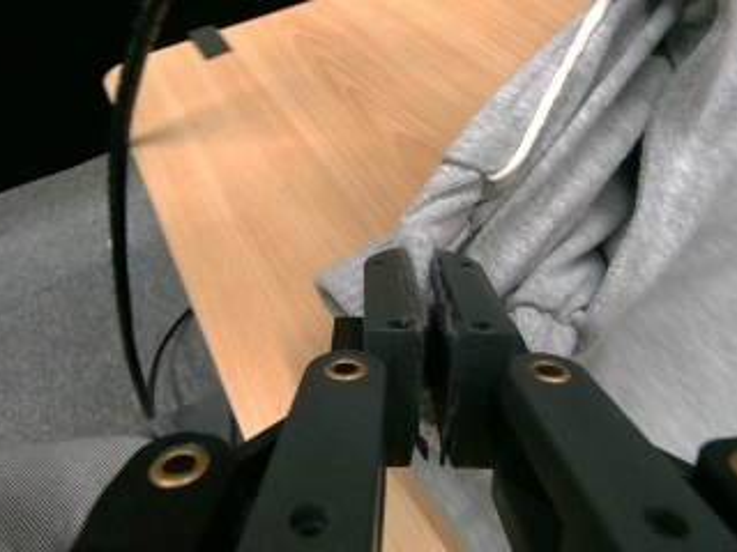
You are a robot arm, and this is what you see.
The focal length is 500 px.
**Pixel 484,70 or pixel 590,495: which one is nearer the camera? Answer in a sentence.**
The closer one is pixel 590,495.

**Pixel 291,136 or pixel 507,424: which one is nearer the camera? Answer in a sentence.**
The closer one is pixel 507,424.

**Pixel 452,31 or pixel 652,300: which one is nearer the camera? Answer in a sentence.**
The closer one is pixel 652,300.

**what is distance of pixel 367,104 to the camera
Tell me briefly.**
Somewhere near 31.4 centimeters.

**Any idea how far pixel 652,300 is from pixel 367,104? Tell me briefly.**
About 20.0 centimeters, straight-line.

